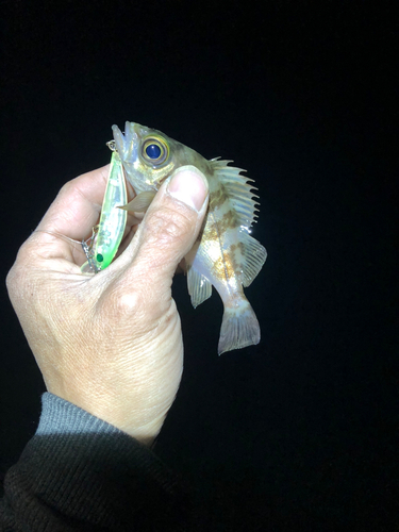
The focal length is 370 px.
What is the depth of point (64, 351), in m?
0.144
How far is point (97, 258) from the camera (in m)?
0.169
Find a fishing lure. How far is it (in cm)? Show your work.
Position in the image: (107, 220)
Endpoints: (96, 272), (114, 143)
Apparent size = sqrt((114 - 96)^2 + (272 - 143)^2) = 130 px
Actual size: about 5.9 cm
Distance from the camera = focal length * actual size / apparent size = 370 * 5.9 / 130 = 16.8 cm
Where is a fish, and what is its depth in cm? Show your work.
Position in the image: (218, 230)
Endpoints: (137, 123), (259, 341)
Apparent size = sqrt((259 - 137)^2 + (341 - 123)^2) = 250 px
Actual size: about 11.4 cm
Distance from the camera = focal length * actual size / apparent size = 370 * 11.4 / 250 = 16.9 cm
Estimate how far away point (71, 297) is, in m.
0.142
